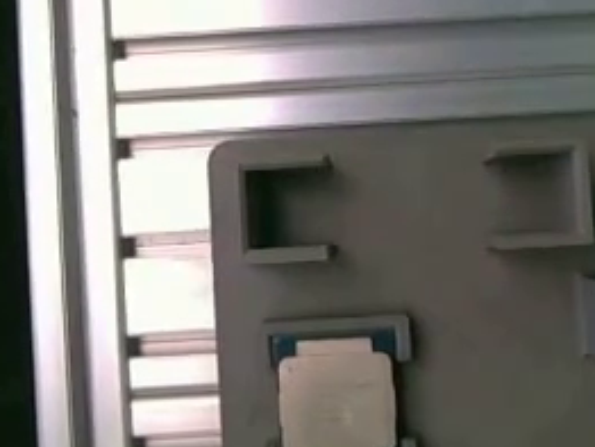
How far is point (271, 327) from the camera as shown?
1.129 feet

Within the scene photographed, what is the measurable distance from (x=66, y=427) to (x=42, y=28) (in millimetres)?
160

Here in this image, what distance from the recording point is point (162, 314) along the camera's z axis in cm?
36.7

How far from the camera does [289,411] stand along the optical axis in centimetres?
34.0

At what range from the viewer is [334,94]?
0.361 meters

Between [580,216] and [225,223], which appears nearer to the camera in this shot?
[580,216]

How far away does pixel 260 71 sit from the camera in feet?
1.192

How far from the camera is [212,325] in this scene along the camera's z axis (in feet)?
1.199

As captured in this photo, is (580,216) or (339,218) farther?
(339,218)

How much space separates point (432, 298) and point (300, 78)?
0.336ft

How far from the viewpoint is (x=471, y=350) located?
1.151ft

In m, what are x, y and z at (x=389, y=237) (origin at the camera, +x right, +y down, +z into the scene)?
(0.037, 0.005, 0.353)

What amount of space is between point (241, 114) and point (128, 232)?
2.59 inches

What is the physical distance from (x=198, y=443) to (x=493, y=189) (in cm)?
15.5

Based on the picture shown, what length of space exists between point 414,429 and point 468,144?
4.49 inches

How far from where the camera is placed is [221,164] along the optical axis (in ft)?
1.176

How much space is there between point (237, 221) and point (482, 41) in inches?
4.92

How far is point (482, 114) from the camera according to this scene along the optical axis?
35.5 centimetres

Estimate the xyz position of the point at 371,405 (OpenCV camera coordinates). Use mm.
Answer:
(28, 68, 339)

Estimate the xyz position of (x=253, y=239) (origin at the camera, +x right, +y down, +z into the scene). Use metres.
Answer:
(-0.015, 0.005, 0.329)
